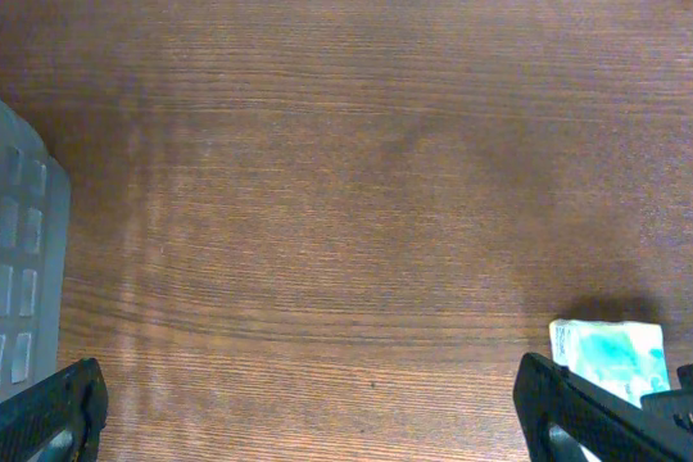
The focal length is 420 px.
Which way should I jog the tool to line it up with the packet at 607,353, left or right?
right
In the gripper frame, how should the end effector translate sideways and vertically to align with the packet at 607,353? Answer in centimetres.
right 16.9, down 9.4
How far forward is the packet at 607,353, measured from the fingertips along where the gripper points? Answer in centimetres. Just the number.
11.1
